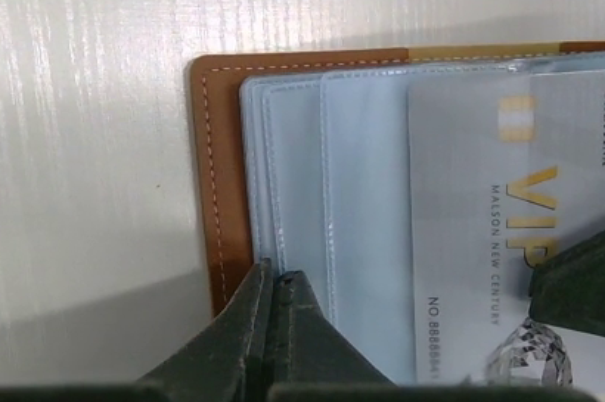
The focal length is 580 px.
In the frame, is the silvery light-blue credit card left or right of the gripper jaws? right
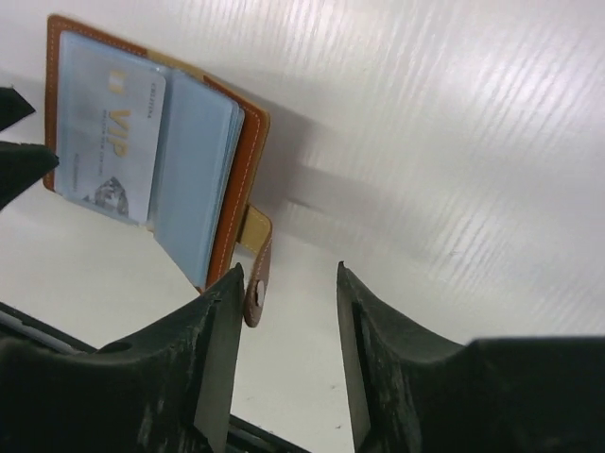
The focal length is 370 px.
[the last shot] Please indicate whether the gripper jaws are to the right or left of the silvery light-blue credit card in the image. right
